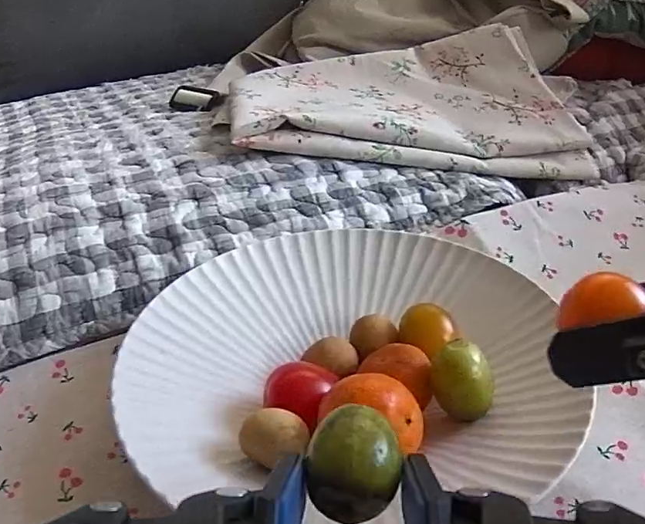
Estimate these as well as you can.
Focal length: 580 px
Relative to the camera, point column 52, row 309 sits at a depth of 311 mm.
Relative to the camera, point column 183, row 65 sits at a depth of 750 mm.
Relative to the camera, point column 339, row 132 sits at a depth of 420 mm.
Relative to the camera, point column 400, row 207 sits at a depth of 396 mm.
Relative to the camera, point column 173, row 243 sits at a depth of 348 mm.
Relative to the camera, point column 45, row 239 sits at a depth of 331 mm.
